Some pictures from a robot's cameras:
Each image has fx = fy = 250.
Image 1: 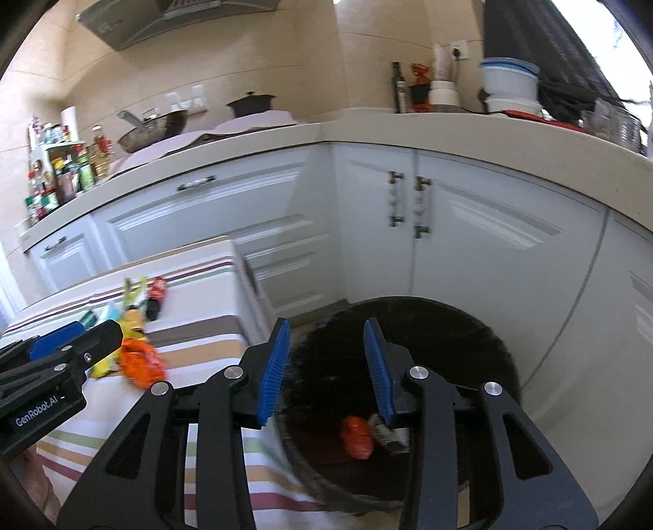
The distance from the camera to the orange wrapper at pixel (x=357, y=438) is 295 millimetres.
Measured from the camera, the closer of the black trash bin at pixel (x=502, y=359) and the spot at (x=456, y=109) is the black trash bin at pixel (x=502, y=359).
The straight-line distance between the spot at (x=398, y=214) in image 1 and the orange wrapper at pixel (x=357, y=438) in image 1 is 422 millimetres.
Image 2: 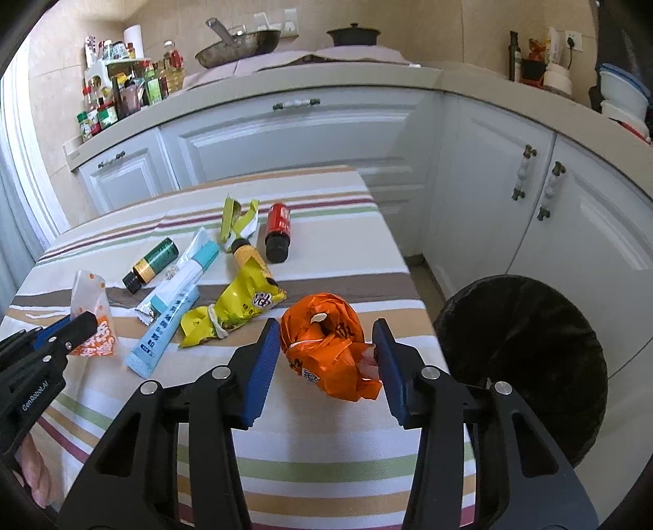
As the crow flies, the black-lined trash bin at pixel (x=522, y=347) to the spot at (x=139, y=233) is 590 millimetres.
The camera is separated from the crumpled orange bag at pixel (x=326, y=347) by 101 millimetres.
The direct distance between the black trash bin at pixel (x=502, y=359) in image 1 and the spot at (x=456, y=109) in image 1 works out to 793 millimetres.
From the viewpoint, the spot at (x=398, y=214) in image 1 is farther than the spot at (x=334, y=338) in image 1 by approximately 177 millimetres.
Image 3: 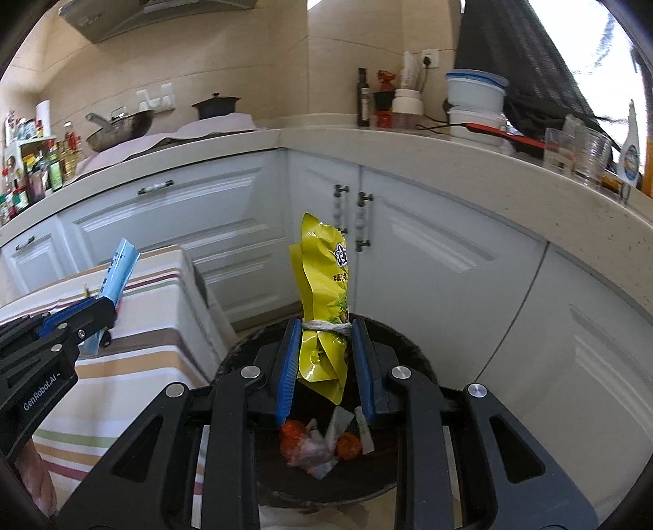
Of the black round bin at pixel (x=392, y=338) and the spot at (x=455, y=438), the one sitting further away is the black round bin at pixel (x=392, y=338).
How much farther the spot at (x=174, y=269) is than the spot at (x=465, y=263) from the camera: 58 millimetres.
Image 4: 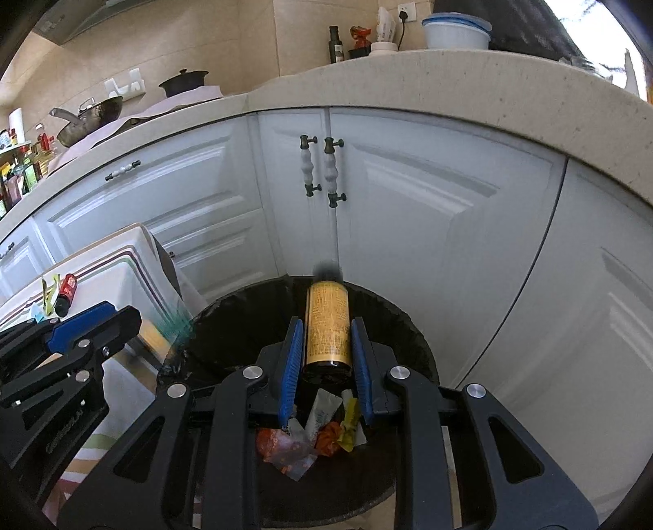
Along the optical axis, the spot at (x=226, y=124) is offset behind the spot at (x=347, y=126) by 268 millimetres.
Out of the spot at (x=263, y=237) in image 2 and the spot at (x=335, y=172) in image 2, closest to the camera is the spot at (x=263, y=237) in image 2.
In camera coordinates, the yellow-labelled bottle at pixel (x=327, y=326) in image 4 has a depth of 112 millimetres.
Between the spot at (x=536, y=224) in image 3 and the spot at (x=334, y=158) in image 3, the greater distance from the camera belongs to the spot at (x=334, y=158) in image 3.
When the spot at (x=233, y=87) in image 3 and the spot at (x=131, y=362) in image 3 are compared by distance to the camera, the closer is the spot at (x=131, y=362) in image 3.
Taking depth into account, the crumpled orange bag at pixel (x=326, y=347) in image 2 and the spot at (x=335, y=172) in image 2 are 314 millimetres apart.
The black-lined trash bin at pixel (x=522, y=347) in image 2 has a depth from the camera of 282 millimetres.
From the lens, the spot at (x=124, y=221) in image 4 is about 559 millimetres away.
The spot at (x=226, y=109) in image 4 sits 558 millimetres from the camera.
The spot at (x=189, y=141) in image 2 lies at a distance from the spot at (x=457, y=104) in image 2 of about 731 millimetres.
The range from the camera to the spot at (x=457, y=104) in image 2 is 501 millimetres.
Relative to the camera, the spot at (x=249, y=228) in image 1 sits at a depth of 758 millimetres.
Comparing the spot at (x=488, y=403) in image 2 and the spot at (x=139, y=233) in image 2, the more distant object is the spot at (x=139, y=233) in image 2.
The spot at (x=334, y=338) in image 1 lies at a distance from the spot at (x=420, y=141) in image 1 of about 328 millimetres.
